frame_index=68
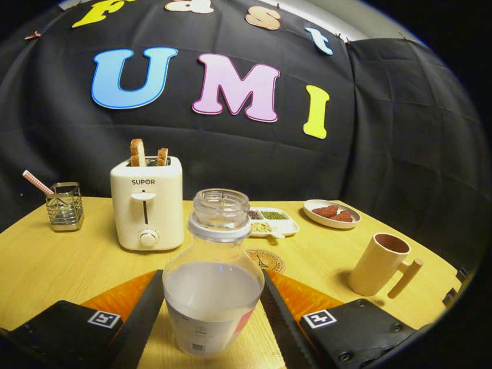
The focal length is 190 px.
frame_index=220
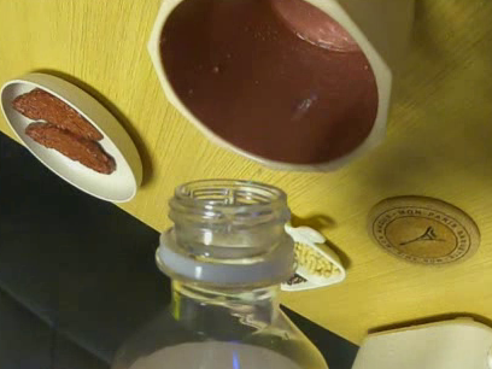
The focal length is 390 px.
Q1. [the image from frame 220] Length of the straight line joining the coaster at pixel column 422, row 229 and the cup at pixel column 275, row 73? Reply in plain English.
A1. ~19.3 cm

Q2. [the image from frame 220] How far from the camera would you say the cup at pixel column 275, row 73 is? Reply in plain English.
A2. I'd say 17.3 cm.

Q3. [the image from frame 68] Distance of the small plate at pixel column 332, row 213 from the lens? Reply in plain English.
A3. 56.3 cm, roughly.

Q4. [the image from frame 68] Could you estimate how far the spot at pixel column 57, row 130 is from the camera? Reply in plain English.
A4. The depth is 37.7 cm.

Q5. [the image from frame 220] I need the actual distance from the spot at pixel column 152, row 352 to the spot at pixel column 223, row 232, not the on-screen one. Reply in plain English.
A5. Straight line: 4.2 cm.

